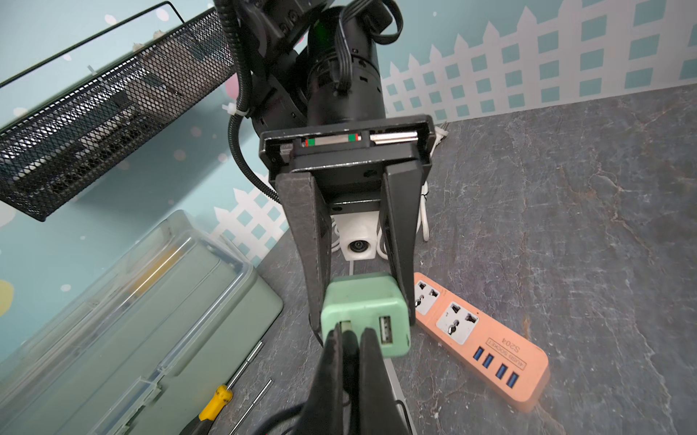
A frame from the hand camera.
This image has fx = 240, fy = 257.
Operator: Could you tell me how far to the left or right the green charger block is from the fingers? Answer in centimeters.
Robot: About 0.6cm to the right, I think.
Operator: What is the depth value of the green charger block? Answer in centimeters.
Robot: 10.9cm from the camera.
